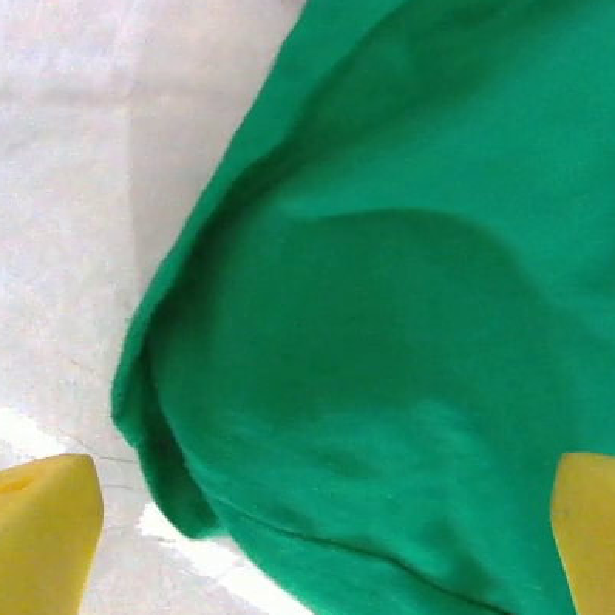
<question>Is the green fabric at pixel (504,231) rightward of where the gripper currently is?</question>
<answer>yes</answer>
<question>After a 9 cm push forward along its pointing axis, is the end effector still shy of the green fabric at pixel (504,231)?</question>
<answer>no</answer>
